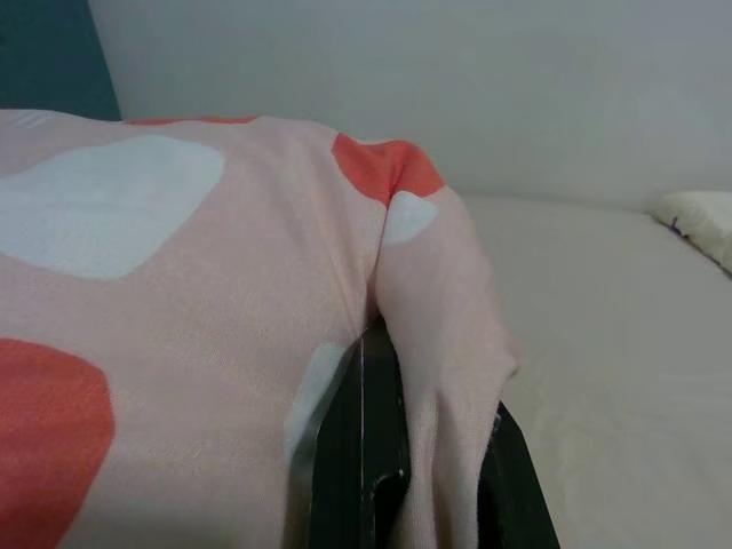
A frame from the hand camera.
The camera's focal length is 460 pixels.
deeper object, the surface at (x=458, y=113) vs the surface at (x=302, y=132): The surface at (x=458, y=113)
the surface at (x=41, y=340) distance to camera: 7.0 centimetres
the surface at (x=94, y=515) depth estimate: 6.1 centimetres
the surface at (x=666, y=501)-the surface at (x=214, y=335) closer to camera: The surface at (x=214, y=335)
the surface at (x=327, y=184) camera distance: 12.2 centimetres
